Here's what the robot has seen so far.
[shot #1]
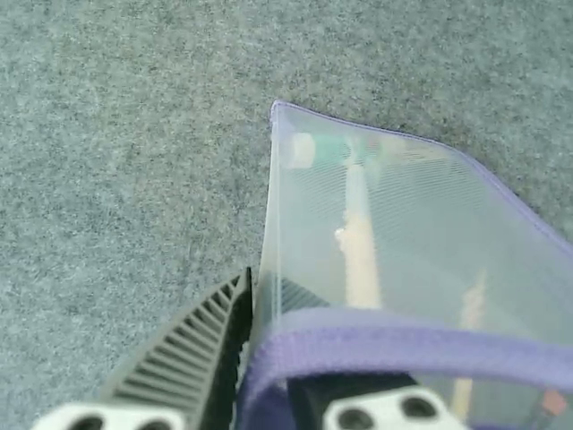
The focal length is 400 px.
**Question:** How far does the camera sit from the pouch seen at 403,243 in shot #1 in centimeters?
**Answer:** The camera is 25.2 cm from the pouch seen at 403,243 in shot #1.

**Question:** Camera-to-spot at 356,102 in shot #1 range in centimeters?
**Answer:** About 27.8 cm.

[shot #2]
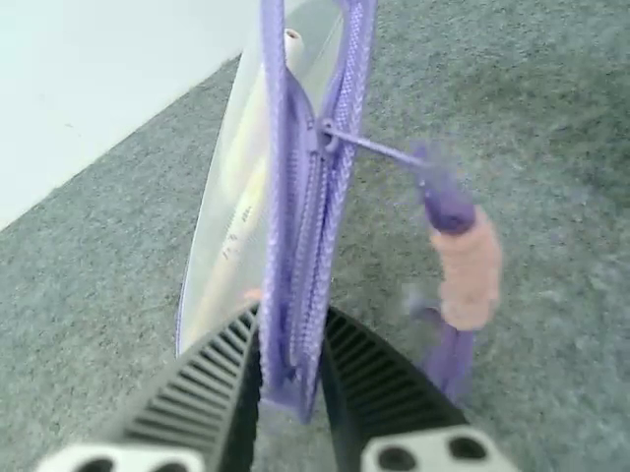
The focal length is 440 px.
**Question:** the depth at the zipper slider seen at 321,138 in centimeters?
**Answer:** 10.3 cm from the camera.

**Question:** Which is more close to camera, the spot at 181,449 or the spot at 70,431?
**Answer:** The spot at 181,449 is nearer the lens.

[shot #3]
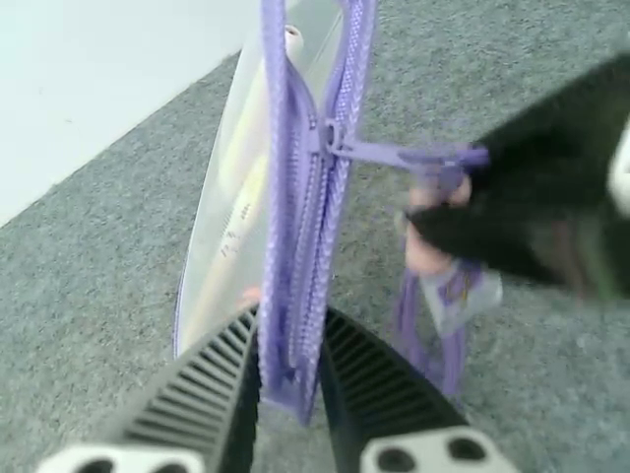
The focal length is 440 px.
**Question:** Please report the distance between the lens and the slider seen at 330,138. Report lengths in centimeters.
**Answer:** The depth is 9.4 cm.

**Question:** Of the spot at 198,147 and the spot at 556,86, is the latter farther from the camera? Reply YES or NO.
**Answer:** NO

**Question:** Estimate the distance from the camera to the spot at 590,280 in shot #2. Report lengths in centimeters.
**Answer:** Approximately 22.0 cm.

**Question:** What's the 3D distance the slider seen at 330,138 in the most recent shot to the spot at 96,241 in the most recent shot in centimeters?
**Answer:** They're about 31.4 cm apart.

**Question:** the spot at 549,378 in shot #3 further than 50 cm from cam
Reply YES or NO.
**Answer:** NO

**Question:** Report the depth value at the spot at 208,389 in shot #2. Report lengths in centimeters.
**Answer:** It's roughly 9.1 cm from the lens.

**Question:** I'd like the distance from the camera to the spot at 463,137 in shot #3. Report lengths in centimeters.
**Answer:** About 28.9 cm from the camera.

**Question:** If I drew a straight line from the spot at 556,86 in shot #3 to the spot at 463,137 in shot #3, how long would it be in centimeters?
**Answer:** Approximately 6.7 cm.

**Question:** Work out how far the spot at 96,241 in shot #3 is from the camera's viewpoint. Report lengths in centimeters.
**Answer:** Approximately 35.4 cm.

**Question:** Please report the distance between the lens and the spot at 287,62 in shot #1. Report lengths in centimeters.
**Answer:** The depth is 27.8 cm.

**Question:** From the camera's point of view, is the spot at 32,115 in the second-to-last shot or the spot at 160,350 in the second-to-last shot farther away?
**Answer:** The spot at 32,115 in the second-to-last shot is deeper.

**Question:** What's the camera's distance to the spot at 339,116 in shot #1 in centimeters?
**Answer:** It's roughly 27.4 cm from the lens.

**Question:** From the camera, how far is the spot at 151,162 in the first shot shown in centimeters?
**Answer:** Somewhere near 26.6 cm.

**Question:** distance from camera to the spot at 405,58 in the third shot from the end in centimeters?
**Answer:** It's 28.4 cm away.

